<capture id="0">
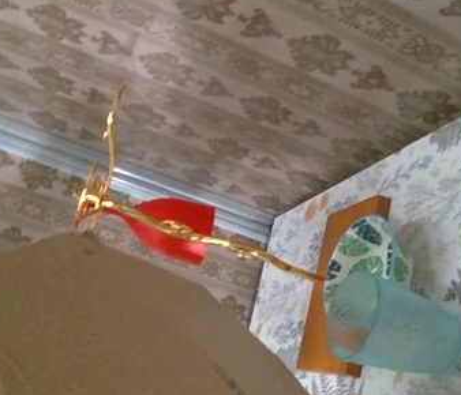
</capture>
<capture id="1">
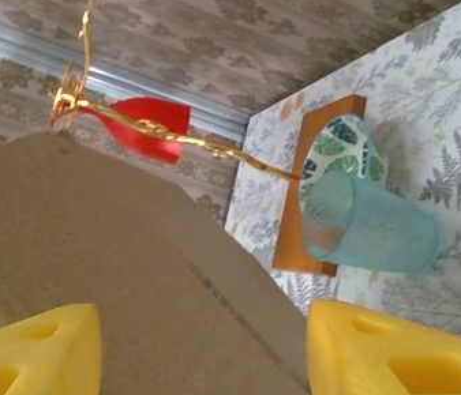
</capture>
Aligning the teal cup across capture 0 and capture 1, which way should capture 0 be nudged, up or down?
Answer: up
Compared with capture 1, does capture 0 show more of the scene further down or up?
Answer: up
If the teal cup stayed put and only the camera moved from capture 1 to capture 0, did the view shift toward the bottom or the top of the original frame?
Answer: the top
